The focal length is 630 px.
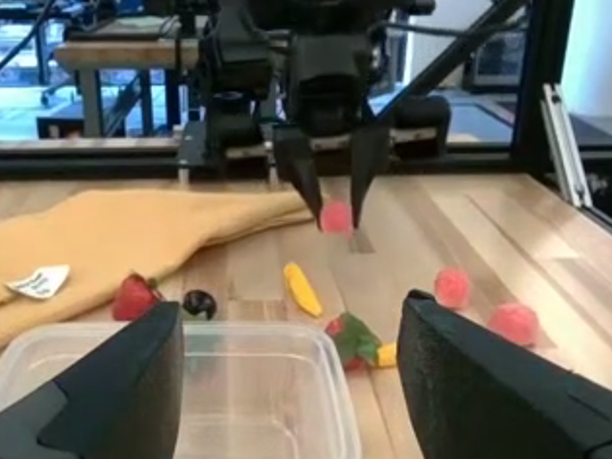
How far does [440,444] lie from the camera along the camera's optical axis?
3.61 inches

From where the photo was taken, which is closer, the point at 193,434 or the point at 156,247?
the point at 193,434

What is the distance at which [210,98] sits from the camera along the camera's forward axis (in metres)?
0.714

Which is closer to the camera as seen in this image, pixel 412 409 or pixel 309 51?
pixel 412 409

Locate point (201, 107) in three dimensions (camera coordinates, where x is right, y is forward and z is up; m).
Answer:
(-0.129, 0.755, 0.148)

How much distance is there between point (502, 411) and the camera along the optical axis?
0.246ft

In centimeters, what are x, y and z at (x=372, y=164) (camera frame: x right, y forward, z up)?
(4.9, 49.2, 5.0)

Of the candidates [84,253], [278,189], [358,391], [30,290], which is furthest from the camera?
[278,189]

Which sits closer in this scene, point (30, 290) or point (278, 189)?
point (30, 290)

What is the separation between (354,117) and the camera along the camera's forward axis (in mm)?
507

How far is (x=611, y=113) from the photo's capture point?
405.6 centimetres

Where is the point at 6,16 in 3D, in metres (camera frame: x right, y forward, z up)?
(-1.659, 3.284, 1.183)

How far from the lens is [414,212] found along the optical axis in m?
0.662

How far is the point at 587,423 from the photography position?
6.7 centimetres

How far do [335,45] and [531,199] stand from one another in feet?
1.130

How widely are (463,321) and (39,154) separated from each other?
0.761 metres

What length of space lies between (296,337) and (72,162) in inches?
19.62

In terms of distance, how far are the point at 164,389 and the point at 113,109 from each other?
2328mm

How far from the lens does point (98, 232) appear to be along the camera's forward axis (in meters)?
0.558

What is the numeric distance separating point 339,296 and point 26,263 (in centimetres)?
25.9

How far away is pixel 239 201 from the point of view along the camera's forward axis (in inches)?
24.45

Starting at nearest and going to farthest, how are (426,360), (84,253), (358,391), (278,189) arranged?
(426,360) → (358,391) → (84,253) → (278,189)

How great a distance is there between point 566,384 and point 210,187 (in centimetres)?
65.7
